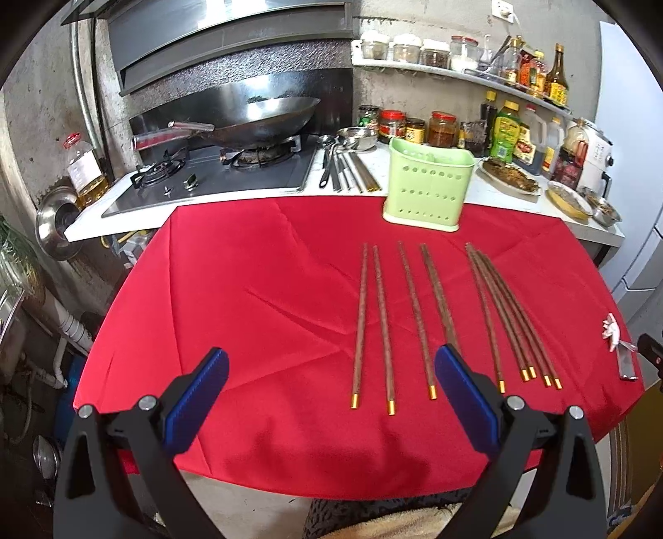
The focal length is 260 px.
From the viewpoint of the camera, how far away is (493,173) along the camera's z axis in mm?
552

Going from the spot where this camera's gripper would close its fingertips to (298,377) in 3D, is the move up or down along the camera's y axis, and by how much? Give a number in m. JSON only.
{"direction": "down", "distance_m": 0.071}

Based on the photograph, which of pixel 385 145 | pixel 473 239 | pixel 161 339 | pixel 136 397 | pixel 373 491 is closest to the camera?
pixel 373 491

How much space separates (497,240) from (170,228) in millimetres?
661

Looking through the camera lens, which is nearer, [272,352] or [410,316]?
[272,352]

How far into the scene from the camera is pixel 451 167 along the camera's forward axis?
33.4cm

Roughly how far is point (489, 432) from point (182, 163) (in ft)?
3.193

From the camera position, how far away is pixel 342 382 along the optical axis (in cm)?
25.7

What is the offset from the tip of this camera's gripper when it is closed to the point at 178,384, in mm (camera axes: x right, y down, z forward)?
(-55, 3, -55)

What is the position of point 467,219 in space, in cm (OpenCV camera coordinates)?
(26.9, -11.7, 44.3)

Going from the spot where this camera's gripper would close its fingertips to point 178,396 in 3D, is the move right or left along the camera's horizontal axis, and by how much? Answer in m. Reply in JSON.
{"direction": "left", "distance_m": 0.052}

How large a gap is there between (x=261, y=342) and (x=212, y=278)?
0.475 feet

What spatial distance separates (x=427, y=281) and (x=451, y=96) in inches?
28.92

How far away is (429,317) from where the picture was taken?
11.98 inches

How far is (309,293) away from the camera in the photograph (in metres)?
0.339

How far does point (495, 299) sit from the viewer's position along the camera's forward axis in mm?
311

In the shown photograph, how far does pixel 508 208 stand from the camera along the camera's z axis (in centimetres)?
48.5

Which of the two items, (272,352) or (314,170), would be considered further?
(314,170)

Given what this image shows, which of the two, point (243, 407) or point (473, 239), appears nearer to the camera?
point (243, 407)

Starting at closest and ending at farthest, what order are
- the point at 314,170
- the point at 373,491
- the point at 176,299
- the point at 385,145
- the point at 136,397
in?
the point at 373,491, the point at 136,397, the point at 176,299, the point at 314,170, the point at 385,145

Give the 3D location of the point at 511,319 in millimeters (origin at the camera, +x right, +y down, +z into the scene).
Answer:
(250, 56, 287)

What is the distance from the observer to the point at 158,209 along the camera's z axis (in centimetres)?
53.7

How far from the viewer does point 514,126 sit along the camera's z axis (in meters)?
0.590

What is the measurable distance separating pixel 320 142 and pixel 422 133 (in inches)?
13.37

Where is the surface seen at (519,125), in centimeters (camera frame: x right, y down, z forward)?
(66.0, -53.8, 58.7)

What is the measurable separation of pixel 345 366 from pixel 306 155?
1.941 ft

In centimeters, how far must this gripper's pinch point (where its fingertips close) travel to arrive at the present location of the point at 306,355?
15.9
